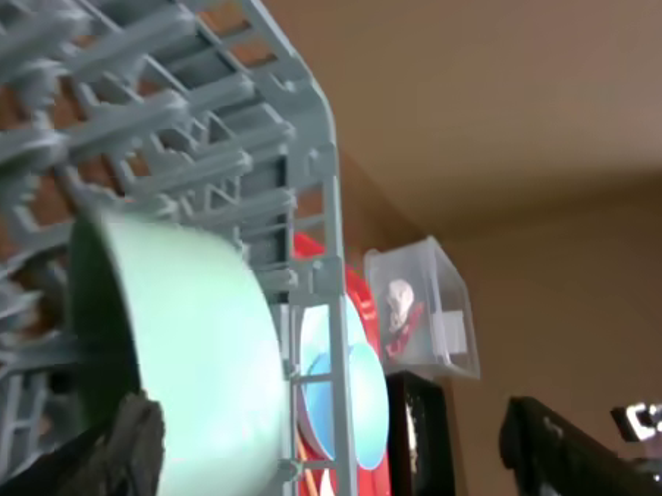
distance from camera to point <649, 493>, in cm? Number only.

5.8

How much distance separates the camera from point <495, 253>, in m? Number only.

1.156

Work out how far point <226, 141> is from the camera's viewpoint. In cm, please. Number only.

39.0

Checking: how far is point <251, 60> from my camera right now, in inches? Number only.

13.4

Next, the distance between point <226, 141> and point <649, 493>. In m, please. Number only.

0.373

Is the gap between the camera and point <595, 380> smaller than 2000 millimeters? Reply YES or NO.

YES

